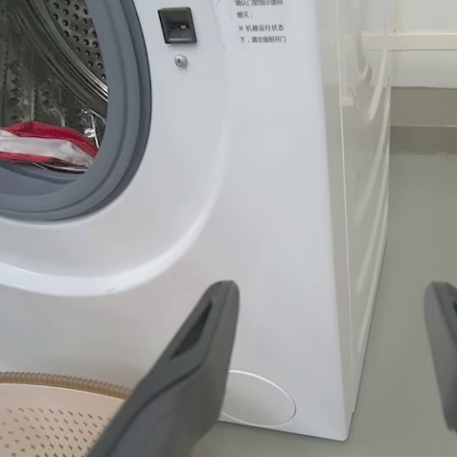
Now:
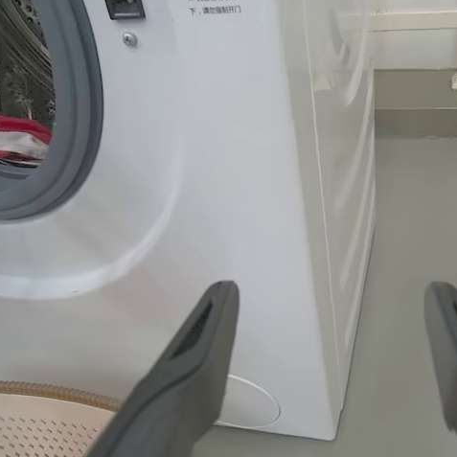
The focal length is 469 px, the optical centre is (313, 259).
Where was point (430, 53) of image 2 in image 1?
[444, 72]
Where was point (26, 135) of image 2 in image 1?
[66, 143]
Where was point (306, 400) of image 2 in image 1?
[321, 400]
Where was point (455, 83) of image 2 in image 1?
out of view
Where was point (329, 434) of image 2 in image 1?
[341, 435]
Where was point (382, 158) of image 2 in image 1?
[395, 173]
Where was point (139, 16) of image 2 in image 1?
[191, 41]
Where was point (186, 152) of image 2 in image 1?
[226, 164]
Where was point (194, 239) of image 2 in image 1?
[227, 244]
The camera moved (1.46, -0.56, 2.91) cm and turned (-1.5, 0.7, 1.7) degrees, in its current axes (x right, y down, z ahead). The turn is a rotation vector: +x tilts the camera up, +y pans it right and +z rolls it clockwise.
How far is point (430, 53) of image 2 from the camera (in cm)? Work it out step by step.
In image 1: (444, 72)
Lens distortion: small
With the camera's turn undone = (444, 72) rotated by (1.5, -0.7, -1.7) degrees = (433, 54)
Parallax in x = 433 − 430 = 3 px, too small to triangulate
Estimated depth ≈ 123.9 cm
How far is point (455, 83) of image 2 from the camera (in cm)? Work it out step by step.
In image 1: out of view, so can't triangulate
Estimated depth ≈ 117.7 cm
